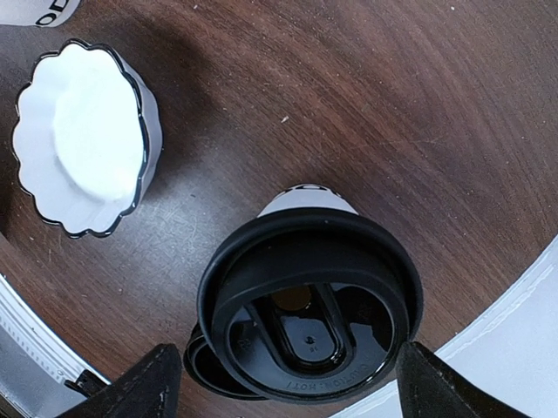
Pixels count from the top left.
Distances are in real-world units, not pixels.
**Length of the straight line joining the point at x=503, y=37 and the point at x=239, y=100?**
About 0.210 m.

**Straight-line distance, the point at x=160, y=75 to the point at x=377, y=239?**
About 0.185 m.

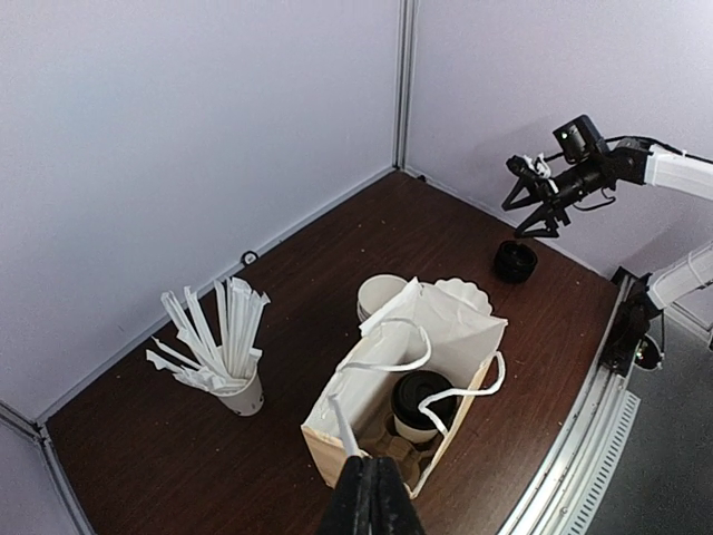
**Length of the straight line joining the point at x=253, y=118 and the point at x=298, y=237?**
About 0.304 m.

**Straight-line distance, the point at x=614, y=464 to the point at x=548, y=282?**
About 0.419 m.

